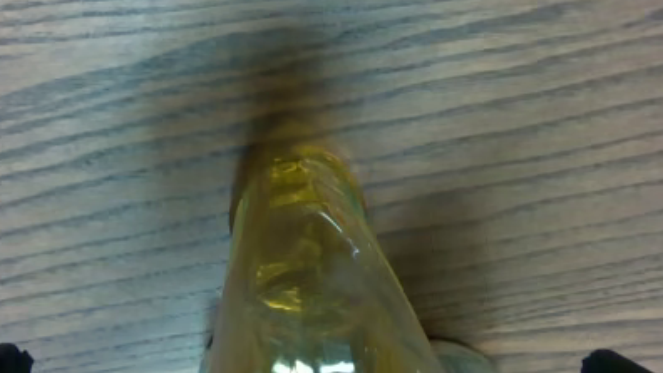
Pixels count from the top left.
Give me the range from the camera to the spot at pixel (307, 66). Use centimeters. Return JSON. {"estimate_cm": 17.5}
Which lies at a shorter distance from the camera: the spot at pixel (447, 332) or the spot at pixel (61, 7)? Return JSON. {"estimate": "spot at pixel (61, 7)"}
If I'm looking through this camera, how far away is the spot at pixel (513, 245)? Use centimeters. Return JSON. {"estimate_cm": 20.2}
